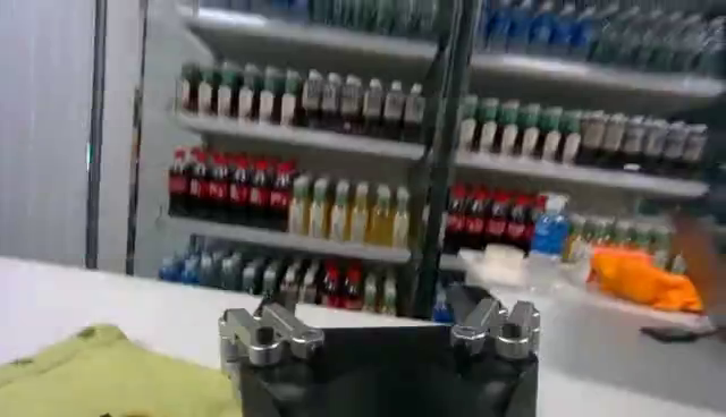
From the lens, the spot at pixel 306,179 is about 1.339 m away.
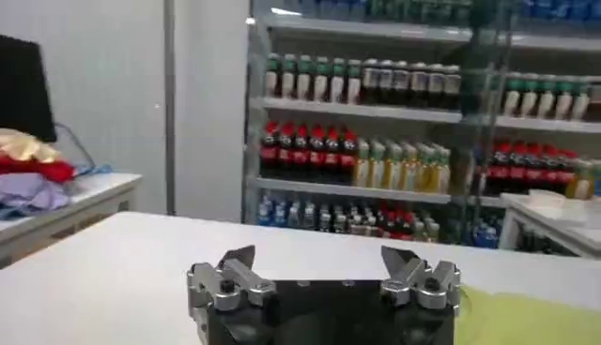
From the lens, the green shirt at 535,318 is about 0.436 m away.
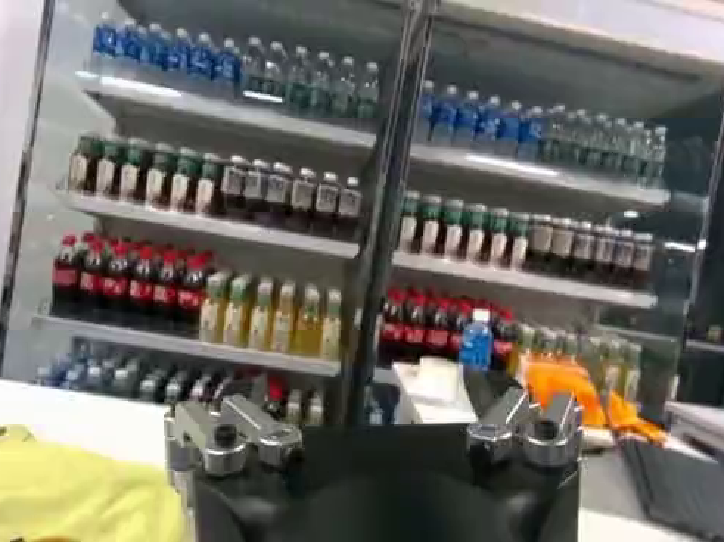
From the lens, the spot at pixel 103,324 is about 1.387 m away.
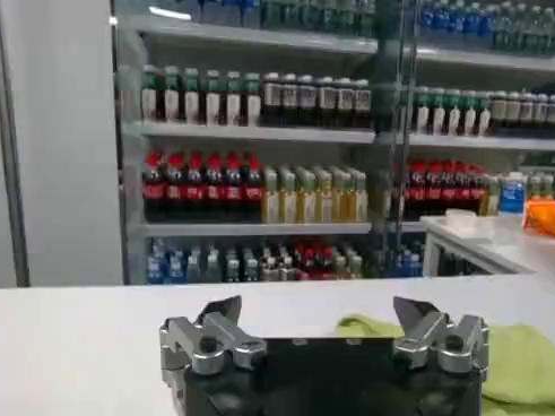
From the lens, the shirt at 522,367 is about 0.435 m away.
